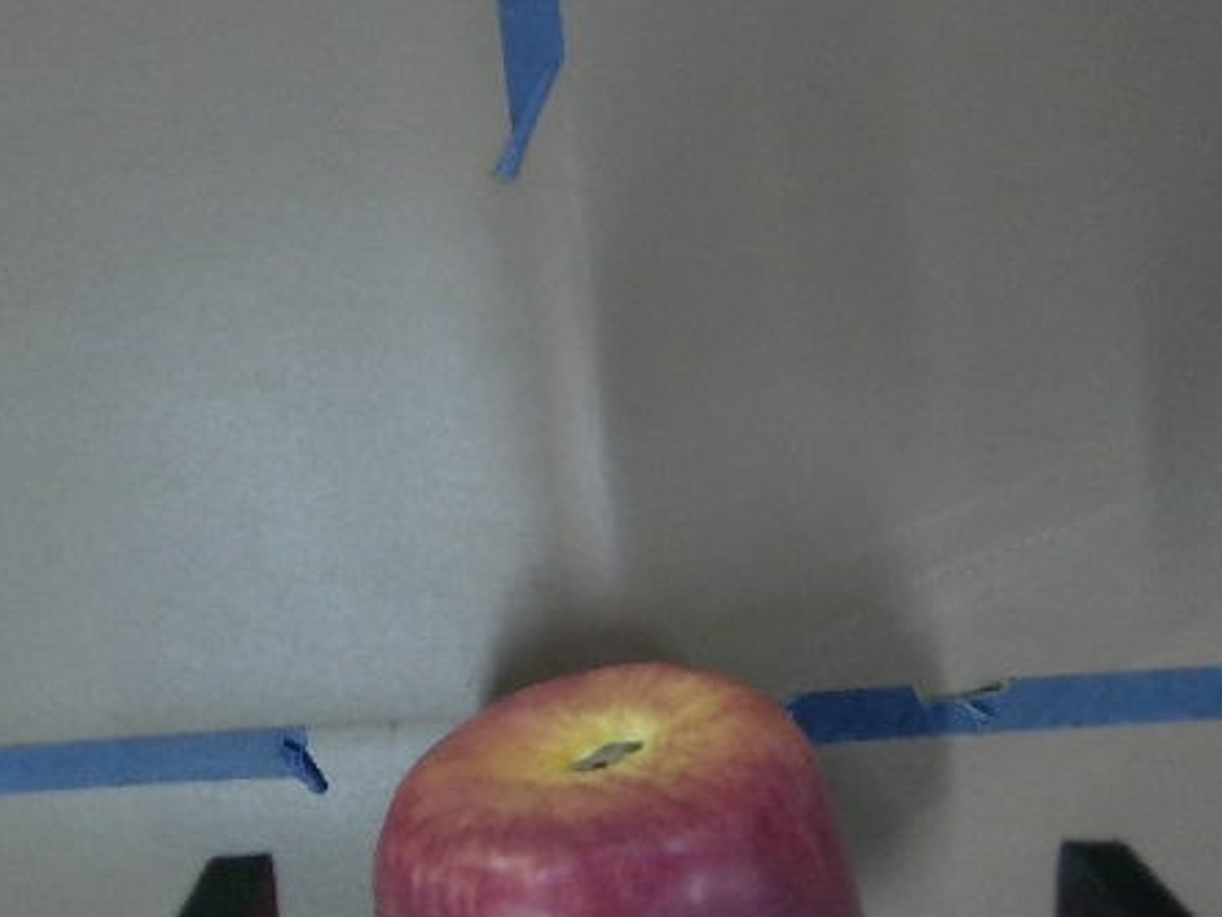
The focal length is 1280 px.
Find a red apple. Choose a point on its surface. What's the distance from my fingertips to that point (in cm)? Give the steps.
Where the fingertips would meet: pixel (658, 877), depth ≈ 16.0 cm
Red apple: pixel (620, 885), depth ≈ 16.8 cm
Ahead = object depth − fingertip depth = 16.8 − 16.0 = 0.8 cm
Right of the fingertips ≈ -0.4 cm
Down from the fingertips ≈ 0.4 cm
Total distance = √(ahead² + right² + down²) = √(0.8² + (-0.4)² + 0.4²) = 1.0 cm
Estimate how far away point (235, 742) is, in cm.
23.8
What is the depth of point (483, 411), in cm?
22.0
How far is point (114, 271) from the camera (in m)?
0.221
